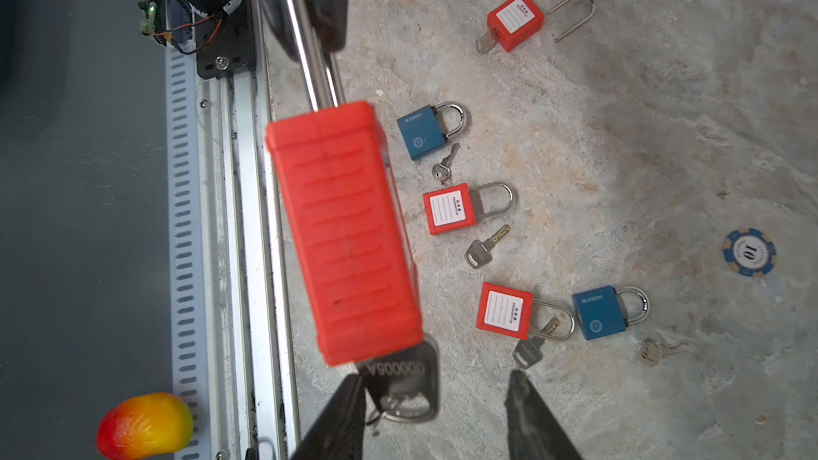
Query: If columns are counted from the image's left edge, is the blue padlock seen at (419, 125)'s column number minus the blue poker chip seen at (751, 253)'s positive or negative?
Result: Negative.
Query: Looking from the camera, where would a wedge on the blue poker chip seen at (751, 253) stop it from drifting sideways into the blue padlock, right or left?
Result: Left.
